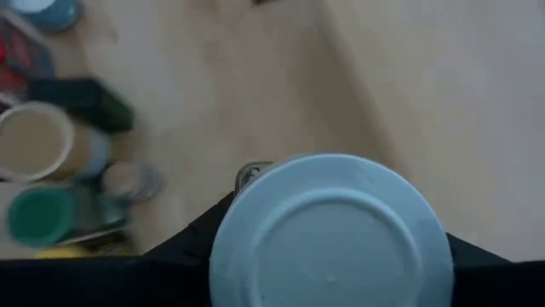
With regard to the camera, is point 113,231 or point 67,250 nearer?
point 67,250

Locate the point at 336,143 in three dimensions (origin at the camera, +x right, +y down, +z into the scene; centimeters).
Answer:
(7.8, -1.5, 35.6)

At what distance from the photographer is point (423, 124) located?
231 mm

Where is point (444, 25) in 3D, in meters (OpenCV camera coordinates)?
(0.147, -0.113, 0.239)

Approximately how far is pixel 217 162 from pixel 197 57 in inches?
5.40

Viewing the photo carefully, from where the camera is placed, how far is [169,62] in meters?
0.35

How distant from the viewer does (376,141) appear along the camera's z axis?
0.36 metres

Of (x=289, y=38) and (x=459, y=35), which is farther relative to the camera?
(x=289, y=38)

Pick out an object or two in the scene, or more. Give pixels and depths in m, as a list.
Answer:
- white-lidded jar [329,230]: 0.057 m

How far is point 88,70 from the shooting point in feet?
1.09

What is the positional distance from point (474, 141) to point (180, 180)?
0.973 feet

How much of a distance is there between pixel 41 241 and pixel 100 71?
217mm

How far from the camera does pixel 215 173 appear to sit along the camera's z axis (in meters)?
0.33

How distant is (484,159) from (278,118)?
21.7cm

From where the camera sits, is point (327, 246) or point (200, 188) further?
point (200, 188)

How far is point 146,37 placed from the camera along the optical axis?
0.35 meters

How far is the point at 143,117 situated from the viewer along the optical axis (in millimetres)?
331

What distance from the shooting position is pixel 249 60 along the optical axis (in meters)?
0.36
